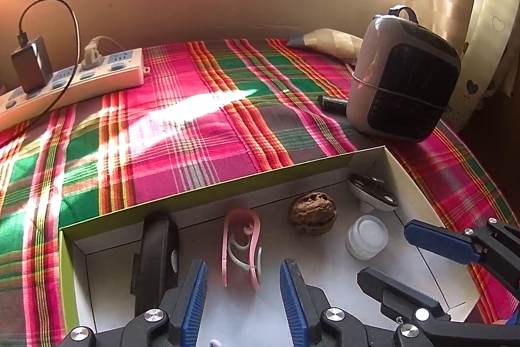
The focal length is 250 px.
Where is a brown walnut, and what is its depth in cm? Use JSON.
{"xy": [312, 214], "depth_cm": 15.0}
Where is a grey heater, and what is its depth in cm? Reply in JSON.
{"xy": [403, 75], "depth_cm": 17.5}
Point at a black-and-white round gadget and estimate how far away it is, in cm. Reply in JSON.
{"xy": [372, 190], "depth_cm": 16.9}
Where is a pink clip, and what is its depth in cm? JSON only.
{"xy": [240, 248], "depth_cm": 14.8}
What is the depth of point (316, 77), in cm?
31.6
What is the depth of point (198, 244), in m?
0.158
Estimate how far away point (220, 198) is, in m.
0.154
